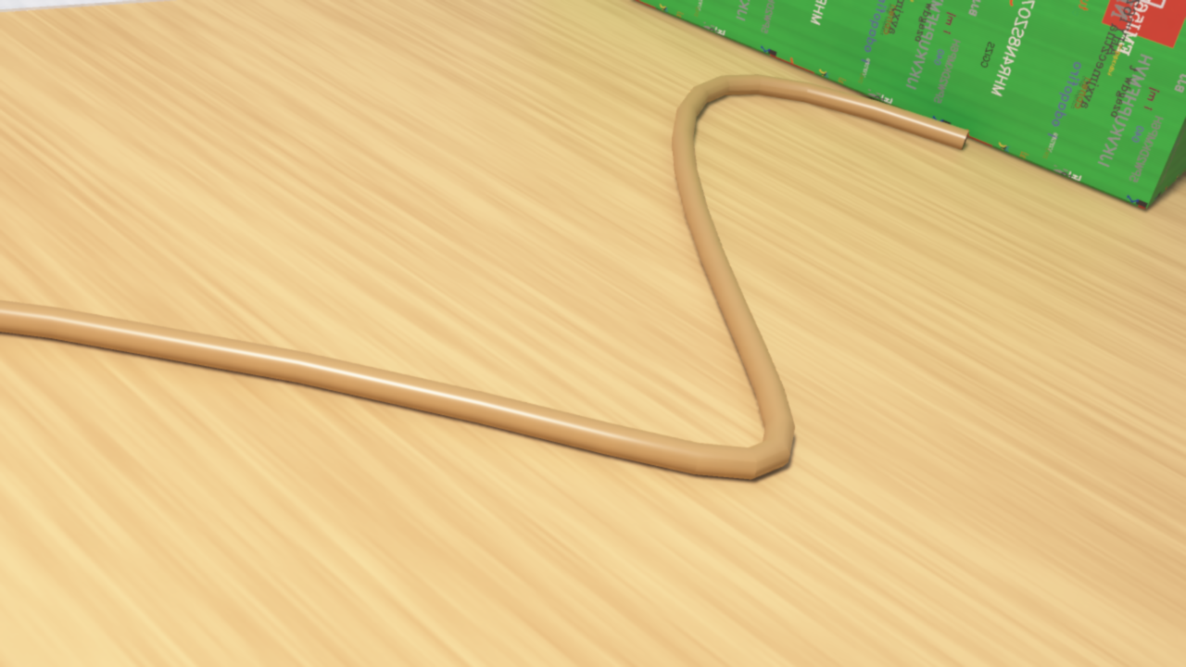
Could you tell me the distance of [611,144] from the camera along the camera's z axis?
0.349m

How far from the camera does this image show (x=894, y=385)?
277 mm

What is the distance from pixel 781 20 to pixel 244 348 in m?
0.223

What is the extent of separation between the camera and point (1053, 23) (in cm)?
36.4

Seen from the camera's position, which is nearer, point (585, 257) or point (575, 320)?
point (575, 320)

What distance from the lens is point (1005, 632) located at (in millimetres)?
222

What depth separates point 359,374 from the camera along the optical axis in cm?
24.2

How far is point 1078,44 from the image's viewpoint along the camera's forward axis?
0.362 m

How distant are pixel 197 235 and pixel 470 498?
91 mm

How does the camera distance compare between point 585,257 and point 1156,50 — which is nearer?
point 585,257

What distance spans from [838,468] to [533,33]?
7.71 inches

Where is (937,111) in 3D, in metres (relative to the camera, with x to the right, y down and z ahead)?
(0.095, -0.061, 0.392)

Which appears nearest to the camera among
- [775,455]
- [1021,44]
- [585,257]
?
[775,455]

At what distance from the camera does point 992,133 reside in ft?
1.261

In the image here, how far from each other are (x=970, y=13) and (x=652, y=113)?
3.51 inches

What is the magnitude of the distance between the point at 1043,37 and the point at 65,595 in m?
0.279

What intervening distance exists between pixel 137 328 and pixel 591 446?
0.262ft

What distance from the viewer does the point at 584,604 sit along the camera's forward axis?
0.211m

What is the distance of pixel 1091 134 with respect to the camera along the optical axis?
1.209 ft

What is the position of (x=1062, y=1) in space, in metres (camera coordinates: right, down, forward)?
(0.119, -0.084, 0.361)

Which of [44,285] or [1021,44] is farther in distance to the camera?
[1021,44]

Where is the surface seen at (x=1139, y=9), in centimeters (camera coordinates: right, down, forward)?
(13.5, -8.0, 35.1)

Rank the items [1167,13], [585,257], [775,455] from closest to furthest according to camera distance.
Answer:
[775,455]
[585,257]
[1167,13]
